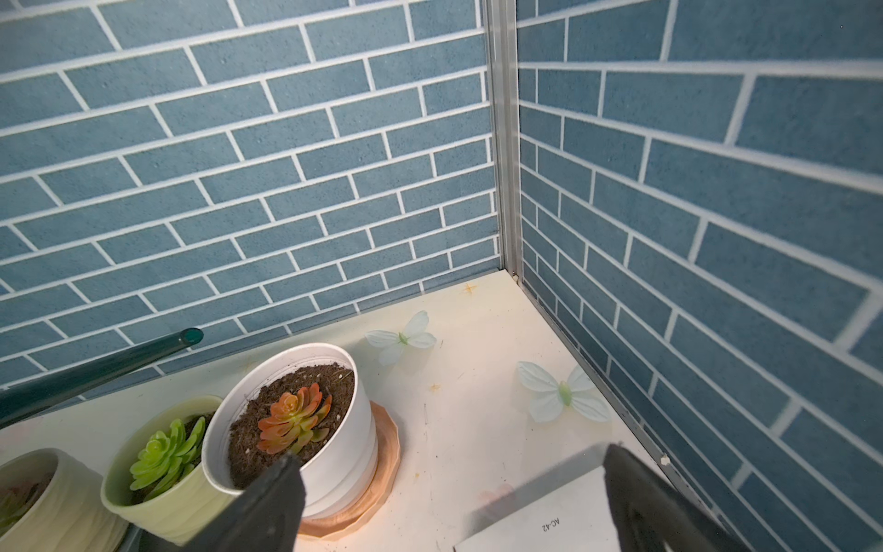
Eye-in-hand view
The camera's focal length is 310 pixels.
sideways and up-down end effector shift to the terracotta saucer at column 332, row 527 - 0.110 m to the left; 0.235 m down
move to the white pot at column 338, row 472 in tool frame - 0.090 m to the left; 0.153 m down; 0.101 m forward
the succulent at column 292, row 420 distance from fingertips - 0.229 m
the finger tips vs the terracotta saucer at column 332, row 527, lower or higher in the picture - higher
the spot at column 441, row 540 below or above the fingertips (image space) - below
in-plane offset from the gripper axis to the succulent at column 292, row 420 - 0.136 m to the left; 0.131 m down
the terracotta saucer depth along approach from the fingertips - 0.105 m
